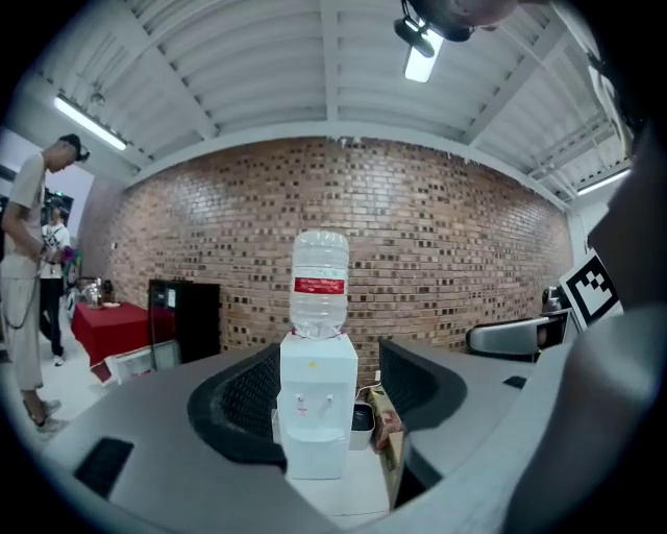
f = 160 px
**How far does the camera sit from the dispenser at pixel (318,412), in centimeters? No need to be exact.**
48 centimeters

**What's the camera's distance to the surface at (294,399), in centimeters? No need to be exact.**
48 centimeters

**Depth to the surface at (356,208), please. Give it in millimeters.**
1184 millimeters

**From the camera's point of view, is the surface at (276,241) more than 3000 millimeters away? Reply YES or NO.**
NO

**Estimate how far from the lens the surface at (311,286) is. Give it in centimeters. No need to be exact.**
57 centimeters

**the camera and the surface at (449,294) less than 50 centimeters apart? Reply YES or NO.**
NO

